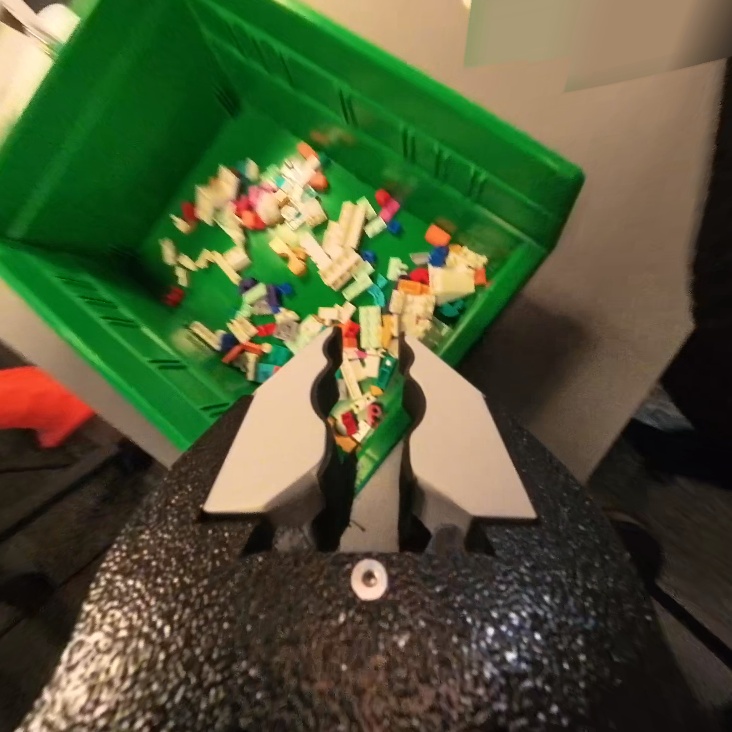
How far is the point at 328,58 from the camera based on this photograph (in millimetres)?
163

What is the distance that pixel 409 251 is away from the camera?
0.781ft

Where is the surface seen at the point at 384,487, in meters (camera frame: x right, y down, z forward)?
(0.014, 0.095, 0.240)

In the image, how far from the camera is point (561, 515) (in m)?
0.063

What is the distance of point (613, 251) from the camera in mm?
217

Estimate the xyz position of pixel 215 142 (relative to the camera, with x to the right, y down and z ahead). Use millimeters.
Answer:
(-131, -195, 268)

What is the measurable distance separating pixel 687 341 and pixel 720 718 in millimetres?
321

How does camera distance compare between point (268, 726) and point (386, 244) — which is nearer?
point (268, 726)

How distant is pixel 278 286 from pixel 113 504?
137.0cm

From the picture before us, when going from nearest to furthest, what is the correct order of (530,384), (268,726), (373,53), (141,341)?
(268,726)
(373,53)
(141,341)
(530,384)

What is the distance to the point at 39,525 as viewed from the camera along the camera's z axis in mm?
1182

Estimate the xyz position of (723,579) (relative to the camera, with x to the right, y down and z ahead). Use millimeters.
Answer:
(998, 596, 858)

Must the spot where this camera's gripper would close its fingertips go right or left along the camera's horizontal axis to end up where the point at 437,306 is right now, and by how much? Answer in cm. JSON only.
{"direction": "right", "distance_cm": 5.4}

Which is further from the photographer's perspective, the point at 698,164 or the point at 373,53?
the point at 698,164

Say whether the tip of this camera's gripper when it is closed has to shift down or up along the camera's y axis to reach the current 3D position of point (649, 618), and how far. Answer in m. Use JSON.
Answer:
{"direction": "down", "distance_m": 0.055}

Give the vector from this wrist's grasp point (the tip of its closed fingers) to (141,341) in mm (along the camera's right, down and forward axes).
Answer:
(-148, -1, 50)

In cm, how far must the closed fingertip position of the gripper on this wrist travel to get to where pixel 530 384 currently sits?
14.4

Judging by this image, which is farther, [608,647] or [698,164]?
[698,164]

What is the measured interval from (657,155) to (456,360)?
20.8 centimetres

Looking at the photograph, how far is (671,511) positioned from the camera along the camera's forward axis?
88.1cm

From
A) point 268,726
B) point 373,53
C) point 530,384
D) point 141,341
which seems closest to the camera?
point 268,726

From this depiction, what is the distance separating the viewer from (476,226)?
0.198 meters

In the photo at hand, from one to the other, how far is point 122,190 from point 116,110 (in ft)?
0.169

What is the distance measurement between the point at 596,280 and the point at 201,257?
30.7 centimetres

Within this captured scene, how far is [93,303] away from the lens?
0.203 metres

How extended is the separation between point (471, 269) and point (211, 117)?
0.249 meters

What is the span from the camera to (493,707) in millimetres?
38
